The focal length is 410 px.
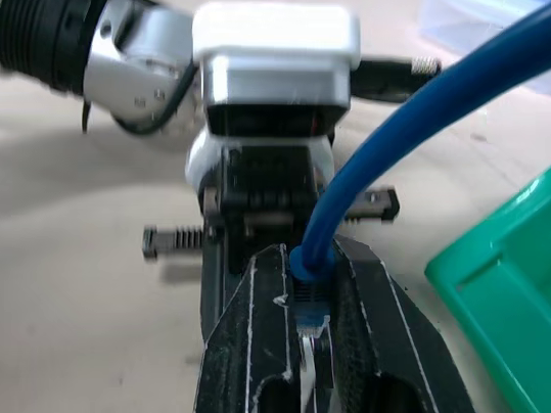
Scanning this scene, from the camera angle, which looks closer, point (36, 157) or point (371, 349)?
point (371, 349)

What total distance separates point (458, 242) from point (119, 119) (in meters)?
0.17

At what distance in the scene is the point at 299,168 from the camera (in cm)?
13.6

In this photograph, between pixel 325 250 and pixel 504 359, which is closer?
pixel 325 250

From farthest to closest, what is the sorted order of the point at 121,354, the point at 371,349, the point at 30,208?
the point at 30,208, the point at 121,354, the point at 371,349

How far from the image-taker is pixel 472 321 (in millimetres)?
130

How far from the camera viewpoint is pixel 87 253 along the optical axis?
183mm

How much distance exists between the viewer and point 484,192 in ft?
0.76

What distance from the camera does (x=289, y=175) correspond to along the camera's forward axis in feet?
0.44

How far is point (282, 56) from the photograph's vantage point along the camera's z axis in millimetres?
108

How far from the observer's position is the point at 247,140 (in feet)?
0.45

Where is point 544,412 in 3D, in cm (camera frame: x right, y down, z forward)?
(7.3, 5.6, 11.0)

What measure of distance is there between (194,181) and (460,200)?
14.9 centimetres

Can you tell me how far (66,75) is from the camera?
18.4 centimetres

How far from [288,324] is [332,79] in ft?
0.24

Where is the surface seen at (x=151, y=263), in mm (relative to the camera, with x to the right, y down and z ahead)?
(-56, 26, 180)

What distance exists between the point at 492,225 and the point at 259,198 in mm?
76

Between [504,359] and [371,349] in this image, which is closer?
[371,349]

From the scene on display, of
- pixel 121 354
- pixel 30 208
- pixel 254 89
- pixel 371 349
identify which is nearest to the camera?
pixel 371 349

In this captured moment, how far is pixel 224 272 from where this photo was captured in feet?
0.44

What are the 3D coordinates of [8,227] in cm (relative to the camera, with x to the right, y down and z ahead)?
(-13.0, 1.0, 19.3)

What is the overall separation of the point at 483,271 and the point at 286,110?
0.273ft

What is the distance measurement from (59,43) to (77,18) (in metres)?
0.01
